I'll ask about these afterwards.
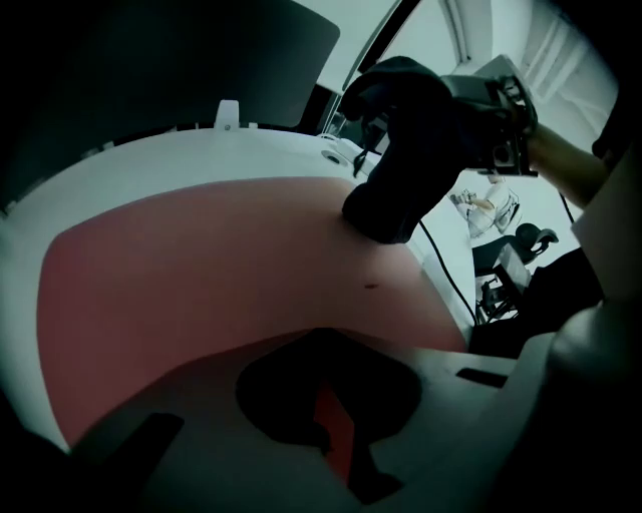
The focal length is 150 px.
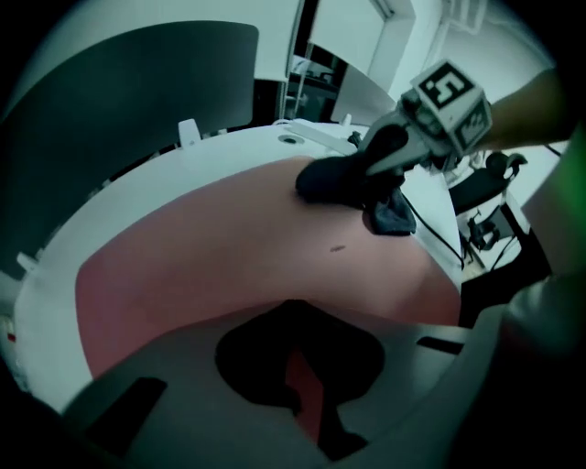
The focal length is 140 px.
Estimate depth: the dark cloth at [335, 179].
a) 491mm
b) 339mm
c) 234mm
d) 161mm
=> d
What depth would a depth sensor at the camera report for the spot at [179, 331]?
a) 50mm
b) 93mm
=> b
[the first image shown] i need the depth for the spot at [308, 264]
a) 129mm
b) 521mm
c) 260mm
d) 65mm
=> a
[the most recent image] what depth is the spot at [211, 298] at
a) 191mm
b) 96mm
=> b
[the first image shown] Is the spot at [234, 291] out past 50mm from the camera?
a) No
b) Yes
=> b
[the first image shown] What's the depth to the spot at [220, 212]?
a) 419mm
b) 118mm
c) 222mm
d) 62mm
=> b
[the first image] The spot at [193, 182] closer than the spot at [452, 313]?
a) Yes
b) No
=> a
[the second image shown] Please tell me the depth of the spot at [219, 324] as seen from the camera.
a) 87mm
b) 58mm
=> a
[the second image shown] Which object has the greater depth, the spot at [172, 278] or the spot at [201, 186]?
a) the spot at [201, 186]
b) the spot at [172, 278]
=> a
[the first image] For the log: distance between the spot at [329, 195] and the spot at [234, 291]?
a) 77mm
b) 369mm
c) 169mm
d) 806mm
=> c
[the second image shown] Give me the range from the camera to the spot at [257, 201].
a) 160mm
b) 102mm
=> a
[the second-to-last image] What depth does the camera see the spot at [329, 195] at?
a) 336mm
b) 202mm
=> b
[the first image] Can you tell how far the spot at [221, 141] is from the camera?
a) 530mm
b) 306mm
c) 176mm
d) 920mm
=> c
